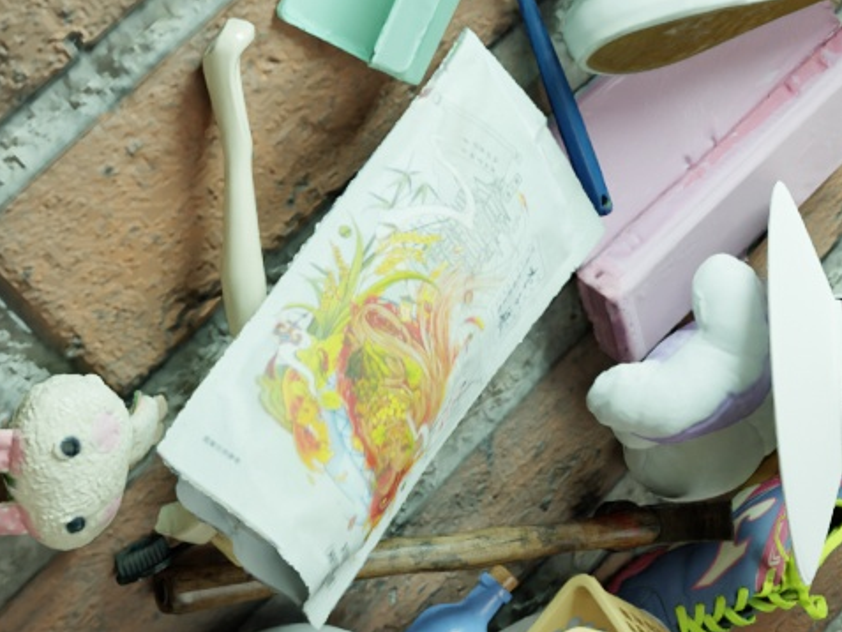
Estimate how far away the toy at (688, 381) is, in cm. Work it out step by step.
Edges: (710, 257), (710, 499)
True span across the view: about 14.3 cm
Span in the image = 499 - 257 = 242 px
Focal length: about 1620 px
Depth = focal length * true span / span in the image = 1620 * 14.3 / 242 = 95.7 cm
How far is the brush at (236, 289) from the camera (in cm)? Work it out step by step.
Edges: (250, 23), (199, 545)
True span across the view: about 24.6 cm
Span in the image = sqrt((250 - 199)^2 + (545 - 23)^2) = 524 px
Depth = focal length * true span / span in the image = 1620 * 24.6 / 524 = 76.1 cm
